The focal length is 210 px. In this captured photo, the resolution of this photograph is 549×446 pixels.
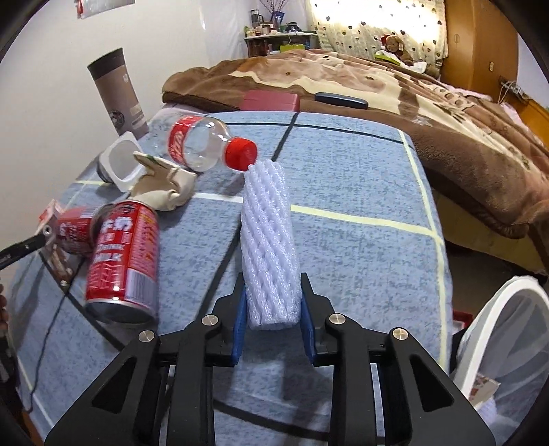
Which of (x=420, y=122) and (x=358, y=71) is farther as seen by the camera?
(x=358, y=71)

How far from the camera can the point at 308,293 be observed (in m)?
0.098

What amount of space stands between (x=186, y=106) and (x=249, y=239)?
53.8cm

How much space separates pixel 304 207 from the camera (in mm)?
170

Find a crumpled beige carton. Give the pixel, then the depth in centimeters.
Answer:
(165,189), 17.3 centimeters

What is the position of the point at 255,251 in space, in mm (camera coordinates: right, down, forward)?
(-7, 13, 115)

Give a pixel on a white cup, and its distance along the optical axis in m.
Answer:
[120,161], 0.208 m

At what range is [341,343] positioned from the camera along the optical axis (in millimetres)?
64

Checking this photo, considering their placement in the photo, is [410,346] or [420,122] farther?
[420,122]

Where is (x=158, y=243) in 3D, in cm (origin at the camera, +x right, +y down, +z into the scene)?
(-8.4, 1.1, 14.5)

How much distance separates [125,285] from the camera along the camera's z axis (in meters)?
0.095

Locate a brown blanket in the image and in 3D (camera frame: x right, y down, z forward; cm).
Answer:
(377, 79), at (42.2, -57.7, 58.9)

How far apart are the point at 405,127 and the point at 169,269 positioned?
1.625 feet

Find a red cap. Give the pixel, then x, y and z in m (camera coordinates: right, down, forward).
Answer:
(241, 154), at (-0.023, -0.063, 0.173)

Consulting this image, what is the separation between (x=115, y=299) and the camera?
0.285 feet

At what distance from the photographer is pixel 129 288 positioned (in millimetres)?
96

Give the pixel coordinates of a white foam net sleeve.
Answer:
(268, 240)

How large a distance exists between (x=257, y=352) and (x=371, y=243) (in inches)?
4.17

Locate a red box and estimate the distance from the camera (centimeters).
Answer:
(271, 100), 34.1 centimeters

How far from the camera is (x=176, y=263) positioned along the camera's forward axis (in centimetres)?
15.0

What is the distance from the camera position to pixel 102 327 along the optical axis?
116 millimetres

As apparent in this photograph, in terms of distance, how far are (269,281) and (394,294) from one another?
82mm

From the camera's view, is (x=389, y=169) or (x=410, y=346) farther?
(x=389, y=169)
